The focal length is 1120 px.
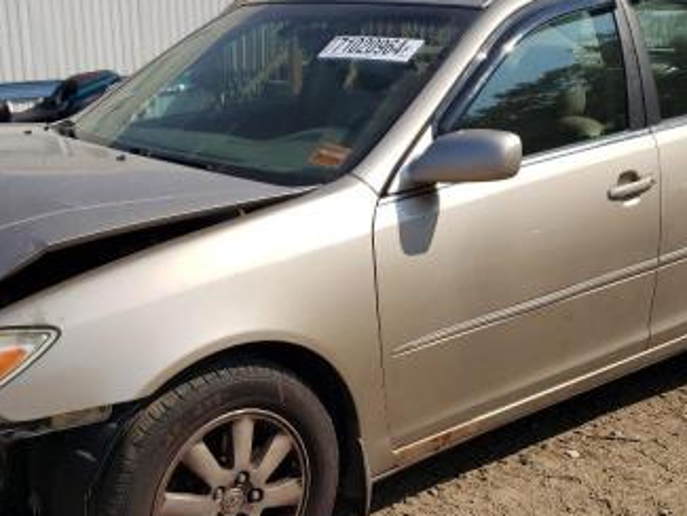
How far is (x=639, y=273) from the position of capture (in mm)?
3860

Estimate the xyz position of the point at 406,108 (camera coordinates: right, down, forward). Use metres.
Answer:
(0.19, -0.43, 3.31)

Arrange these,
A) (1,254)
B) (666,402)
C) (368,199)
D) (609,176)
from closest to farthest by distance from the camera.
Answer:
(1,254), (368,199), (609,176), (666,402)

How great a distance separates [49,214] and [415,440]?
1281 mm

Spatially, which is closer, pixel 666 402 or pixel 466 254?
pixel 466 254

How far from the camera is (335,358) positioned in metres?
3.03

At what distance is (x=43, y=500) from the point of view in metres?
2.67

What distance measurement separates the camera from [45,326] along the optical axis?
256 cm

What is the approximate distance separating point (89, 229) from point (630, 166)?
1.94 metres

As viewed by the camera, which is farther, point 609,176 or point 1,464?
point 609,176

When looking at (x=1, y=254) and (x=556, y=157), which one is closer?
(x=1, y=254)

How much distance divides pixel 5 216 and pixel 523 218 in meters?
1.54

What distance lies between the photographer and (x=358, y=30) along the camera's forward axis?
12.2 feet

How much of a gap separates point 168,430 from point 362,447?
2.30 feet

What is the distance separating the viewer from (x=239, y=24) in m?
4.18

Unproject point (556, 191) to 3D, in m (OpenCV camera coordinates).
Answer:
(0.67, -0.21, 3.55)

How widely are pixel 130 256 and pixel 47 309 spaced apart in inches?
10.2

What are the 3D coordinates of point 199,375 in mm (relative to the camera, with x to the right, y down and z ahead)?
(-361, 295, 2783)

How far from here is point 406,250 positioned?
317 cm

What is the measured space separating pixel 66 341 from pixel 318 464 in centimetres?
84

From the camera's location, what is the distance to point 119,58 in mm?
11217

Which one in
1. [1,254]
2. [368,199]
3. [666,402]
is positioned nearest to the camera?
[1,254]

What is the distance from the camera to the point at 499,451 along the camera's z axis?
409cm
